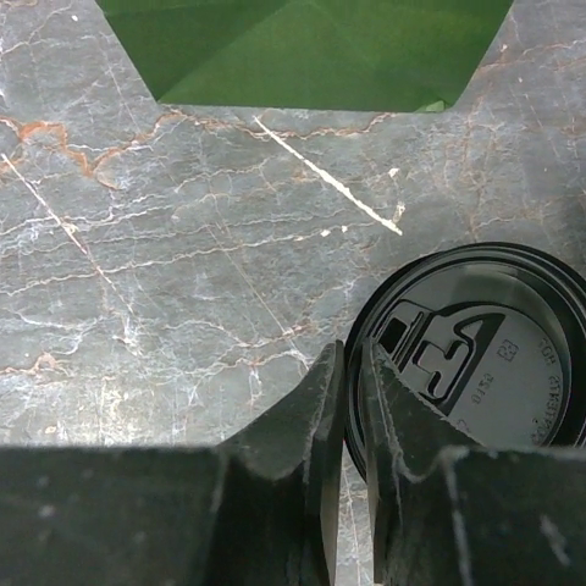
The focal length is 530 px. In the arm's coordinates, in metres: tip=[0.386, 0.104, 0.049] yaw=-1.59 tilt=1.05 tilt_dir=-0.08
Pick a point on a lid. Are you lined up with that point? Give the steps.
Lid: at (503, 354)
Going straight down, the gripper lands at: (343, 359)
Offset right in the picture ≈ 0.052 m
Offset up in the picture ≈ 0.001 m
Picture right, in the arm's axes = (cos(yaw), sin(yaw)) = (cos(-1.59), sin(-1.59)) = (-0.019, -1.000)
Picture up, in the arm's axes = (-sin(yaw), cos(yaw)) = (1.000, -0.019)
Move = offset right × picture right + offset up × picture up = 0.052 × (-0.019, -1.000) + 0.001 × (1.000, -0.019) = (0.000, -0.052) m
Target = tip + move = (0.386, 0.104) + (0.000, -0.052) = (0.386, 0.052) m
Distance to move = √(0.000² + (-0.052)²) = 0.052 m
Lined up (within 0.02 m)? 0.052 ≥ 0.02, so no
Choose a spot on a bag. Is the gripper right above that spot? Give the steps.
Bag: at (308, 49)
Going straight down, the gripper lands at: (343, 359)
Offset right in the picture ≈ -0.014 m
Offset up in the picture ≈ 0.094 m
Picture right, in the arm's axes = (cos(yaw), sin(yaw)) = (cos(-1.59), sin(-1.59)) = (-0.019, -1.000)
Picture up, in the arm's axes = (-sin(yaw), cos(yaw)) = (1.000, -0.019)
Move = offset right × picture right + offset up × picture up = -0.014 × (-0.019, -1.000) + 0.094 × (1.000, -0.019) = (0.094, 0.012) m
Target = tip + move = (0.386, 0.104) + (0.094, 0.012) = (0.480, 0.116) m
Distance to move = √(0.094² + 0.012²) = 0.095 m
Lined up (within 0.02 m)? 0.095 ≥ 0.02, so no
